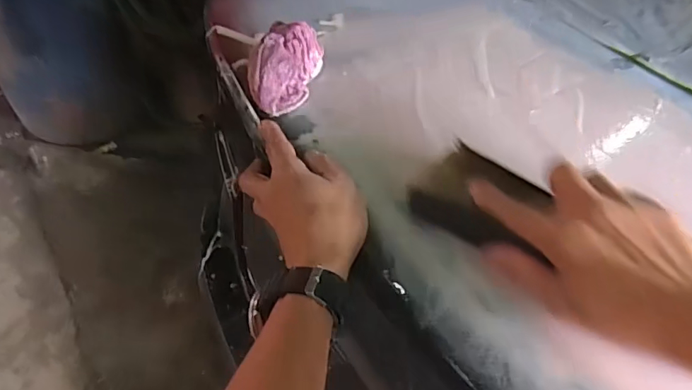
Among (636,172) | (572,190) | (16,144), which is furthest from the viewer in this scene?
(16,144)

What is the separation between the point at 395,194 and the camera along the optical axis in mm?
405

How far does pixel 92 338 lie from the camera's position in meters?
1.57

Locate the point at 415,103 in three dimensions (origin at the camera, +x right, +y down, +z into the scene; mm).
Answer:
(66, -88, 485)

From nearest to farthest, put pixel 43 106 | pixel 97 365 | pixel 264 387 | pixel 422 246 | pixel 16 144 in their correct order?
pixel 264 387, pixel 422 246, pixel 97 365, pixel 43 106, pixel 16 144

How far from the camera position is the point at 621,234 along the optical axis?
30.3 centimetres

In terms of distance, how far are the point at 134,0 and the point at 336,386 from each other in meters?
1.38

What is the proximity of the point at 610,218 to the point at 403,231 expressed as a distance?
13.9 cm

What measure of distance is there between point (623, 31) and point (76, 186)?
1813 mm

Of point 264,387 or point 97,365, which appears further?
point 97,365

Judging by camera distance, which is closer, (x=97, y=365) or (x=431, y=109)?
(x=431, y=109)

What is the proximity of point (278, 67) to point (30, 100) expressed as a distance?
162.8cm

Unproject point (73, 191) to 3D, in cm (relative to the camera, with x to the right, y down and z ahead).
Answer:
(-97.6, -1.2, 180.8)

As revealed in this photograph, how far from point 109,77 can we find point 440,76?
158.8 cm

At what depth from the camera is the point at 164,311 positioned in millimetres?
1655

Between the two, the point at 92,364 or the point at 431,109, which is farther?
the point at 92,364

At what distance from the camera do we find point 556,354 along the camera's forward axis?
0.33 m

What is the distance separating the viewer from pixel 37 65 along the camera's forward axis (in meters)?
1.63

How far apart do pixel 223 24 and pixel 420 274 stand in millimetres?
412

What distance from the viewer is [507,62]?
52.1 cm

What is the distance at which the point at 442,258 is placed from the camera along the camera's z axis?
1.207 ft

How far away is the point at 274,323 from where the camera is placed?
12.02 inches

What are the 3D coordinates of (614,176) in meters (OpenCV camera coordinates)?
(0.221, -0.015, 0.419)
